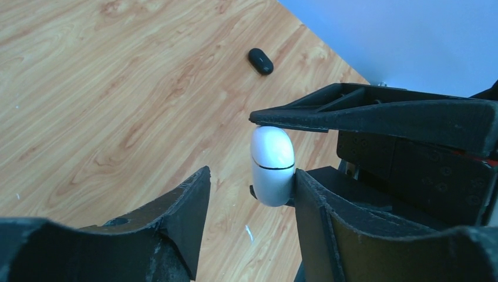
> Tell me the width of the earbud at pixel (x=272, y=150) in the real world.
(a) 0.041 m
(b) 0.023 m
(b) 0.023 m
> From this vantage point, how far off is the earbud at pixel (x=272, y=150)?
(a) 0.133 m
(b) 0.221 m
(a) 0.133 m
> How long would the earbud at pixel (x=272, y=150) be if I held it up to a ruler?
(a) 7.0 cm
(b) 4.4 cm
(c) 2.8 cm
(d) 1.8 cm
(b) 4.4 cm
